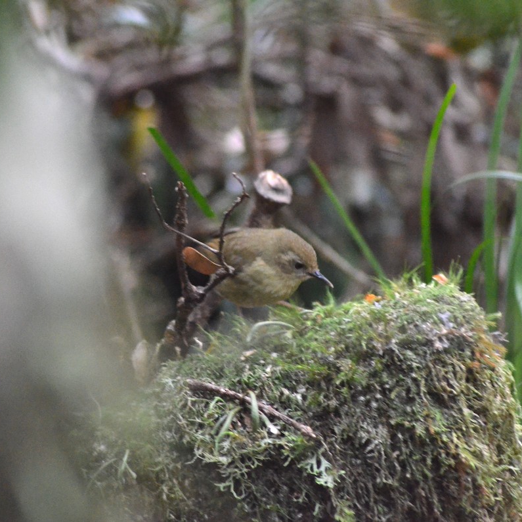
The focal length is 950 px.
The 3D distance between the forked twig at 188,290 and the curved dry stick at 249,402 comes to 10.8 cm.
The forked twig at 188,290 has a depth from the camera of 70.3 cm.
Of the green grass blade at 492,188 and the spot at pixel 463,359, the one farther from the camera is the green grass blade at 492,188.
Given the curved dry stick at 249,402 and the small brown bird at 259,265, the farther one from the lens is the small brown bird.
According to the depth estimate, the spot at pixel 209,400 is 64.9 cm from the camera.
